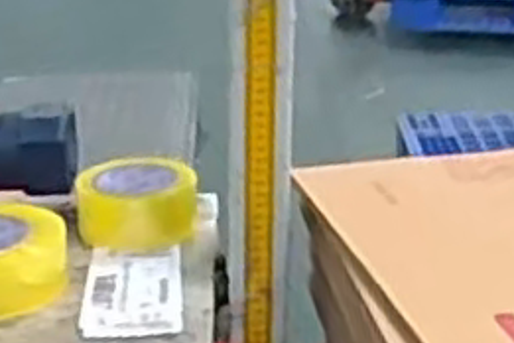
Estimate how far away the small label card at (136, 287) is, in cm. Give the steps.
Edges: (83, 292), (183, 292)
Physical size ≈ 8.6 cm
Size in the image = 183 − 83 = 100 px
Focal length ≈ 1250 px
Distance = focal length × physical size ÷ size in the image = 1250 × 8.6 ÷ 100 = 107.5 cm
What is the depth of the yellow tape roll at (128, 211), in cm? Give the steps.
Edges: (74, 204), (198, 204)
Physical size ≈ 11.8 cm
Size in the image = 198 − 74 = 124 px
Distance = focal length × physical size ÷ size in the image = 1250 × 11.8 ÷ 124 = 119.0 cm
